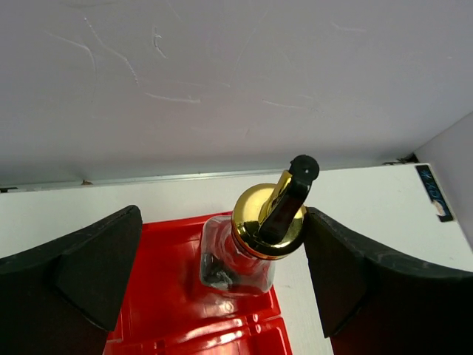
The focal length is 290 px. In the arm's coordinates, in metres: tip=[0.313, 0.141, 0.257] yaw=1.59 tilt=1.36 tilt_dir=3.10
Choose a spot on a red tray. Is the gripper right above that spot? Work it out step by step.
Red tray: at (163, 319)
Where the gripper would land: (174, 279)
Gap right in the picture ≈ -0.009 m
Gap up in the picture ≈ -0.045 m
Picture right, in the arm's axes = (cos(yaw), sin(yaw)) = (cos(1.59), sin(1.59)) = (-0.019, 1.000)
Picture up, in the arm's axes = (-sin(yaw), cos(yaw)) = (-1.000, -0.019)
Move = gap right × picture right + gap up × picture up = -0.009 × (-0.019, 1.000) + (-0.045) × (-1.000, -0.019) = (0.045, -0.008) m
Target = tip + move = (0.313, 0.141) + (0.045, -0.008) = (0.358, 0.133) m
Distance to move = √(0.045² + (-0.008)²) = 0.046 m
Lined up (within 0.02 m)? 0.046 ≥ 0.02, so no
